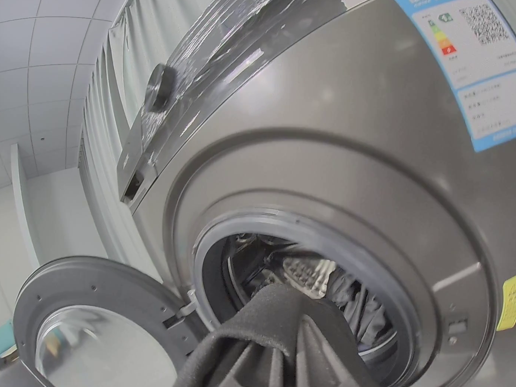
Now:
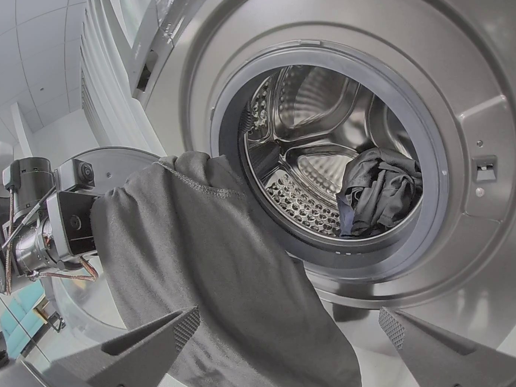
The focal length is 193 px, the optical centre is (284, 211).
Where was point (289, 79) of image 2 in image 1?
hidden
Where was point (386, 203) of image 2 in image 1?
[369, 321]
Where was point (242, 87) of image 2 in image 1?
[222, 238]
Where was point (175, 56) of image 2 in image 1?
[159, 186]
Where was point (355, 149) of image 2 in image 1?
hidden
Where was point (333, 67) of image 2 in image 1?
[309, 244]
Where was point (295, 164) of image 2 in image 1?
[279, 265]
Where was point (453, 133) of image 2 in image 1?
[426, 302]
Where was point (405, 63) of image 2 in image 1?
[381, 243]
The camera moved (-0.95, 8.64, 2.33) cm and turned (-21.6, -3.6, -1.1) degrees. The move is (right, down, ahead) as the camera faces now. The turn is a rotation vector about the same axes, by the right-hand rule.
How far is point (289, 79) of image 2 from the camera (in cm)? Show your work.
In image 1: hidden, so can't triangulate
Depth ≈ 42.7 cm
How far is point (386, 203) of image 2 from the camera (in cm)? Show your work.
In image 1: (369, 321)
Lens distortion: too large to triangulate
Depth ≈ 30.8 cm
